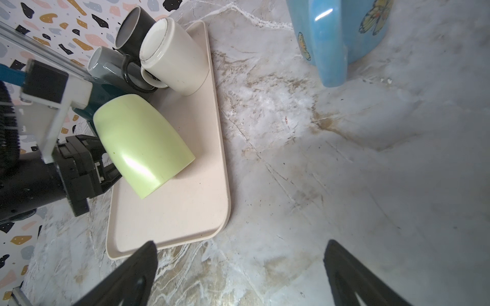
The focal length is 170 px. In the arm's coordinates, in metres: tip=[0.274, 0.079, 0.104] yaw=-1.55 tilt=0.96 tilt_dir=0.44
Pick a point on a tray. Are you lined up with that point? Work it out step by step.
Tray: at (182, 214)
Going straight down, the gripper lands at: (290, 239)
Offset right in the picture ≈ -0.150 m
Offset up in the picture ≈ 0.026 m
Picture right, in the arm's axes = (cos(yaw), sin(yaw)) = (cos(-1.55), sin(-1.55)) = (0.021, -1.000)
Picture up, in the arm's axes = (-sin(yaw), cos(yaw)) = (1.000, 0.021)
Move = offset right × picture right + offset up × picture up = -0.150 × (0.021, -1.000) + 0.026 × (1.000, 0.021) = (0.023, 0.151) m
New position = tip + move = (0.274, 0.079) + (0.023, 0.151) = (0.297, 0.230) m
Length of the move = √(0.023² + 0.151²) = 0.153 m
Lined up (within 0.02 m)? 0.153 ≥ 0.02, so no
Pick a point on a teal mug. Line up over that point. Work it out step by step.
Teal mug: at (341, 29)
Going straight down, the gripper lands at: (290, 239)
Offset right in the picture ≈ 0.070 m
Offset up in the picture ≈ 0.119 m
Picture right, in the arm's axes = (cos(yaw), sin(yaw)) = (cos(-1.55), sin(-1.55)) = (0.021, -1.000)
Picture up, in the arm's axes = (-sin(yaw), cos(yaw)) = (1.000, 0.021)
Move = offset right × picture right + offset up × picture up = 0.070 × (0.021, -1.000) + 0.119 × (1.000, 0.021) = (0.120, -0.068) m
New position = tip + move = (0.274, 0.079) + (0.120, -0.068) = (0.394, 0.011) m
Length of the move = √(0.120² + (-0.068)²) = 0.138 m
Lined up to begin with (within 0.02 m)? 0.138 ≥ 0.02, so no
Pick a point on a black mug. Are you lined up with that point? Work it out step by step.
Black mug: at (138, 21)
Going straight down, the gripper lands at: (290, 239)
Offset right in the picture ≈ -0.181 m
Offset up in the picture ≈ 0.293 m
Picture right, in the arm's axes = (cos(yaw), sin(yaw)) = (cos(-1.55), sin(-1.55)) = (0.021, -1.000)
Picture up, in the arm's axes = (-sin(yaw), cos(yaw)) = (1.000, 0.021)
Move = offset right × picture right + offset up × picture up = -0.181 × (0.021, -1.000) + 0.293 × (1.000, 0.021) = (0.289, 0.187) m
New position = tip + move = (0.274, 0.079) + (0.289, 0.187) = (0.563, 0.266) m
Length of the move = √(0.289² + 0.187²) = 0.344 m
Lined up (within 0.02 m)? 0.344 ≥ 0.02, so no
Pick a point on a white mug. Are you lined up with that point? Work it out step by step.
White mug: at (172, 56)
Going straight down, the gripper lands at: (290, 239)
Offset right in the picture ≈ -0.125 m
Offset up in the picture ≈ 0.223 m
Picture right, in the arm's axes = (cos(yaw), sin(yaw)) = (cos(-1.55), sin(-1.55)) = (0.021, -1.000)
Picture up, in the arm's axes = (-sin(yaw), cos(yaw)) = (1.000, 0.021)
Move = offset right × picture right + offset up × picture up = -0.125 × (0.021, -1.000) + 0.223 × (1.000, 0.021) = (0.220, 0.130) m
New position = tip + move = (0.274, 0.079) + (0.220, 0.130) = (0.494, 0.209) m
Length of the move = √(0.220² + 0.130²) = 0.256 m
Lined up (within 0.02 m)? 0.256 ≥ 0.02, so no
